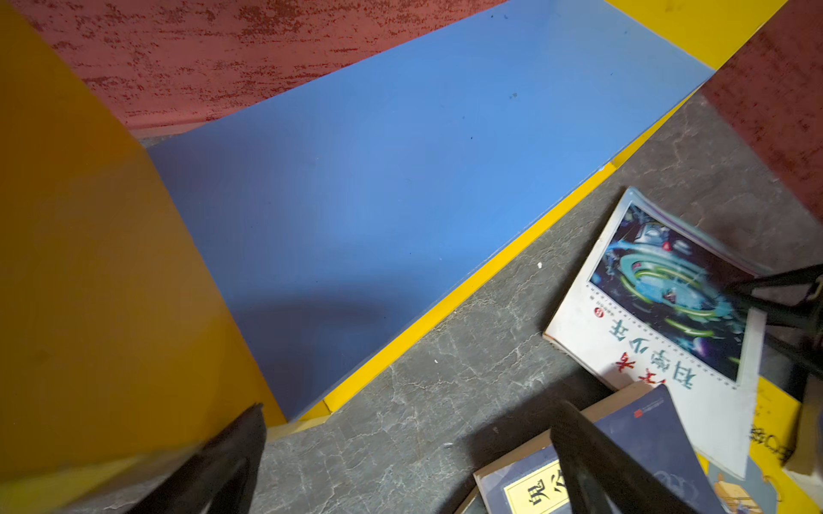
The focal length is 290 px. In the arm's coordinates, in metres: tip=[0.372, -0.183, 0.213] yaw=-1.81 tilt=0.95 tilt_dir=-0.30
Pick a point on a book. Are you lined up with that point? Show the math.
Book: pixel (647, 322)
Spot straight below the gripper: (388, 419)
Gap right in the image: about 0.286 m
Gap up in the image: about 0.086 m
Image right, in the arm's axes = (cos(yaw), sin(yaw)) = (cos(-1.81), sin(-1.81)) = (-0.237, -0.972)
Image up, in the arm's axes = (-sin(yaw), cos(yaw)) = (0.972, -0.237)
Move = gap right * image right + gap up * image up = 0.286 * (-0.237, -0.972) + 0.086 * (0.972, -0.237) = (0.016, -0.298) m
New position = tip + move = (0.372, -0.183) + (0.016, -0.298) = (0.388, -0.481) m
Length of the move = sqrt(0.016^2 + (-0.298)^2) = 0.298 m
Lined up (within 0.02 m)? 0.298 >= 0.02, so no
